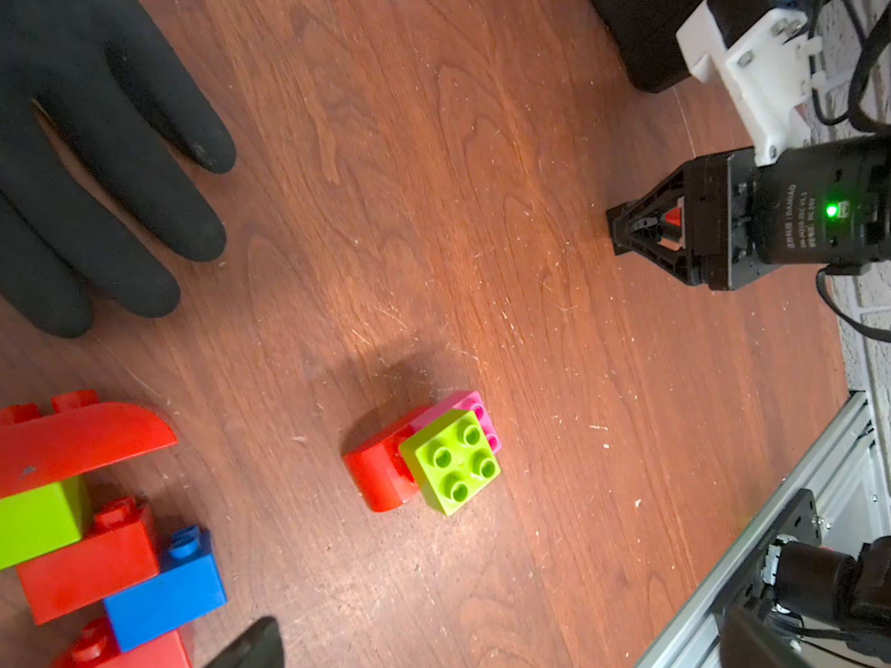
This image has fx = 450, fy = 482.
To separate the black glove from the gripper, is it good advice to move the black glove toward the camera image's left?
yes

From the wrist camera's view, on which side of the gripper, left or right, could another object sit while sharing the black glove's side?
left

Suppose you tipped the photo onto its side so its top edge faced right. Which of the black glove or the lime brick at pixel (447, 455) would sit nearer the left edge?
the lime brick

